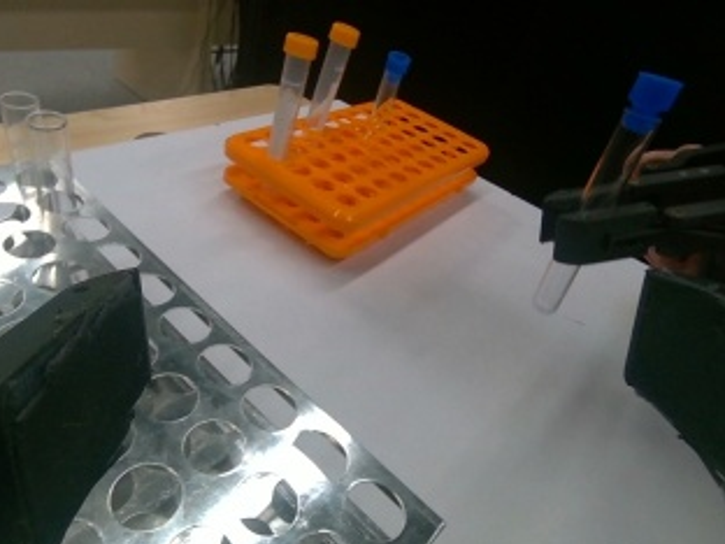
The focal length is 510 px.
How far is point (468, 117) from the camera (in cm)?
115.1
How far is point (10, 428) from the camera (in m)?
0.057
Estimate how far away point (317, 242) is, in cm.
35.4
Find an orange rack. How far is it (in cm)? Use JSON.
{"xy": [370, 168], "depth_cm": 39.1}
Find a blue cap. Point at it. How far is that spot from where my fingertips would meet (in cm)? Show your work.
Where the fingertips would meet: pixel (378, 288), depth ≈ 11.2 cm
Blue cap: pixel (654, 91), depth ≈ 19.3 cm
Forward = object depth − fingertip depth = 19.3 − 11.2 = 8.1 cm
Right of the fingertips ≈ 11.4 cm
Down from the fingertips ≈ -7.4 cm
Total distance = √(forward² + right² + down²) = √(8.1² + 11.4² + (-7.4)²) = 15.8 cm
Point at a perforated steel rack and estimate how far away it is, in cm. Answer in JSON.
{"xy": [240, 480], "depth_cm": 14.9}
